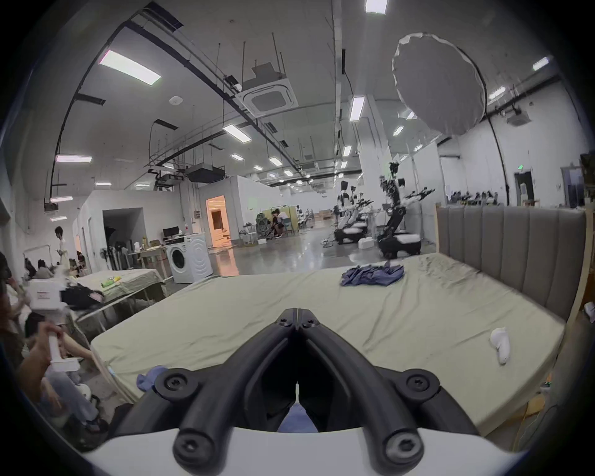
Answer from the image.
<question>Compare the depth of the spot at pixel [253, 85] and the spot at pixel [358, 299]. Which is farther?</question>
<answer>the spot at pixel [253, 85]</answer>
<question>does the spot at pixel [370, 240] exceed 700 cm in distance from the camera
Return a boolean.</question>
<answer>false</answer>
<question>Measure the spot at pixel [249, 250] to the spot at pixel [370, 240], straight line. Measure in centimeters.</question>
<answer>approximately 371 cm</answer>
